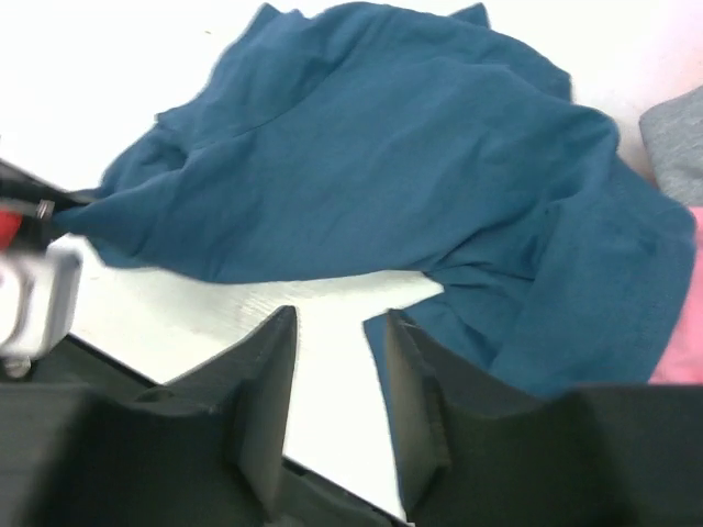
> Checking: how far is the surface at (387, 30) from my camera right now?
0.348 metres.
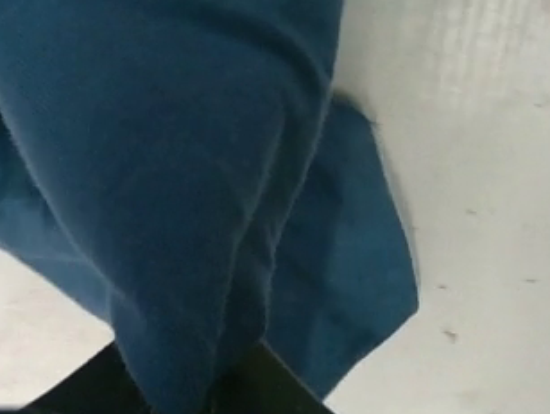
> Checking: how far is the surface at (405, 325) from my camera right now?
0.293 metres.
